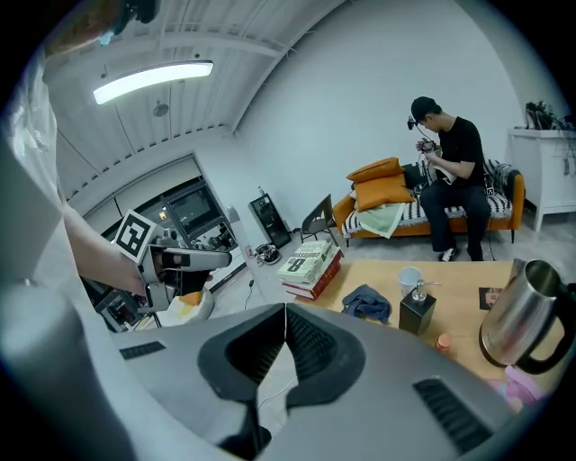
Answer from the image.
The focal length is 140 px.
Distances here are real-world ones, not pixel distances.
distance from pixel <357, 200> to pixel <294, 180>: 1.32 m
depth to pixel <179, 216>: 2.14 m
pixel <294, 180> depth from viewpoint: 2.29 m
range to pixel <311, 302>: 0.54 m
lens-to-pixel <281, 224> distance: 2.65 m
